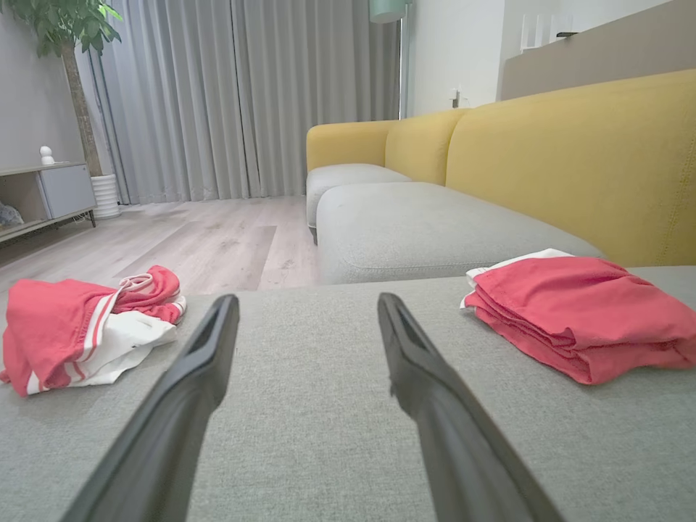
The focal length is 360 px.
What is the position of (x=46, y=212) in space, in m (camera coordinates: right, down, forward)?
(-1.950, -0.321, 2.068)

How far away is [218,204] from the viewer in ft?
11.180

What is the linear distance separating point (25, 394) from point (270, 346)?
0.223 m

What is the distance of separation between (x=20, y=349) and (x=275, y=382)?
9.20 inches

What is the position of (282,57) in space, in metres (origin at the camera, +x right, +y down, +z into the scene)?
(-0.626, -1.936, 3.373)

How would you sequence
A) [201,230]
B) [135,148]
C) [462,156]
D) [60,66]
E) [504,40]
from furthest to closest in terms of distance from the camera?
1. [135,148]
2. [60,66]
3. [201,230]
4. [504,40]
5. [462,156]

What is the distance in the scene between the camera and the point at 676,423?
0.253m

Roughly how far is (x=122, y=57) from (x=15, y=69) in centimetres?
114.5

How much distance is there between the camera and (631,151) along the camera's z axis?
0.766m

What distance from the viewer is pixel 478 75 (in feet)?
6.744

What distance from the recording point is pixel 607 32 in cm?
120.8

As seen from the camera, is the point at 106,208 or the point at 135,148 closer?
the point at 106,208

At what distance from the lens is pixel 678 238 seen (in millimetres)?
706

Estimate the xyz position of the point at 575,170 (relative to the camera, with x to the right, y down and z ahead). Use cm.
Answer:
(54.3, -21.6, 91.5)

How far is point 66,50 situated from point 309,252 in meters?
2.608

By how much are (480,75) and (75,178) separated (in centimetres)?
270.5

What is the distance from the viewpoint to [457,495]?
6.2 cm

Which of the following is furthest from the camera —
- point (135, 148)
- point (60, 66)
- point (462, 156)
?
point (135, 148)

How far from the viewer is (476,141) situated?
1.433m

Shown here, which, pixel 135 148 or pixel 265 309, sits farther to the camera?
pixel 135 148

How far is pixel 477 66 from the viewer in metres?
2.052

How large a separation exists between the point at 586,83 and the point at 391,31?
2675mm

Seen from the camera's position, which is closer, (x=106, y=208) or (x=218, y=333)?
(x=218, y=333)
